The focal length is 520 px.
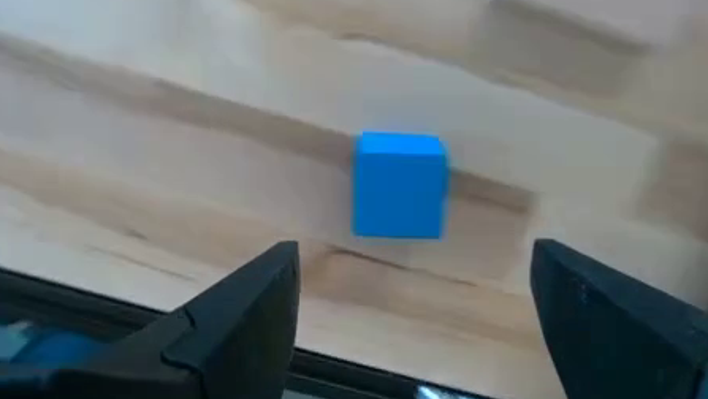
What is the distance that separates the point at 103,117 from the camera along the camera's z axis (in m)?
0.197

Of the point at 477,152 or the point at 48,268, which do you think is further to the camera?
the point at 48,268

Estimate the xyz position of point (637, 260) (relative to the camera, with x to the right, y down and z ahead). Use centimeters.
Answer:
(11.8, 2.5, 21.0)

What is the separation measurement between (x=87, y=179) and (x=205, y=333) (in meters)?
0.163

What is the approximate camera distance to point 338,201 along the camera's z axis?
20.5 cm

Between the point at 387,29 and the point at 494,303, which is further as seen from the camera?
the point at 494,303

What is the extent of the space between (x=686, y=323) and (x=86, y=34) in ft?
0.659

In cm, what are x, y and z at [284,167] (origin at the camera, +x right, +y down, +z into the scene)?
(-2.7, -1.3, 20.1)

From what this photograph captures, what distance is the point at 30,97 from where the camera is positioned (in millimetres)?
195

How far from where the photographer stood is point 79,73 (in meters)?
0.192

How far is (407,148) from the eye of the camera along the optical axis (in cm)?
17.5

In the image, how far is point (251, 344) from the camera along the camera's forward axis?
7.8 centimetres

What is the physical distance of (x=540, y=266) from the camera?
0.325 feet

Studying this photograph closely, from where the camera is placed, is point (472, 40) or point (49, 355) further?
point (49, 355)

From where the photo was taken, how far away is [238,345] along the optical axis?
0.241ft

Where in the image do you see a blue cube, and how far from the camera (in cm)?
(403, 184), 17.2 cm

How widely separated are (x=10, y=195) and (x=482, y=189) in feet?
0.616

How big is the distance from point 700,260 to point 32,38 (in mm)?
276
